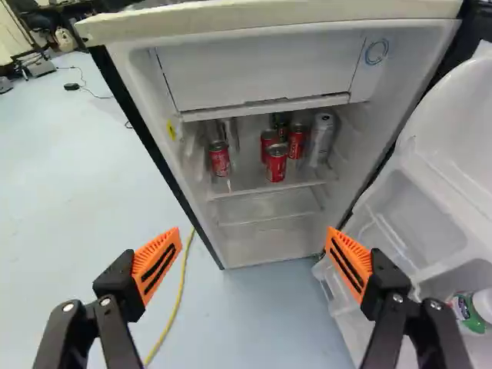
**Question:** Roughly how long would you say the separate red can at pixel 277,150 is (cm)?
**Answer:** 10.9

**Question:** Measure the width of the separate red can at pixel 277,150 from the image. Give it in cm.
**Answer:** 5.3

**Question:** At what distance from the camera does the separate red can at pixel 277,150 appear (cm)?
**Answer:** 50.2

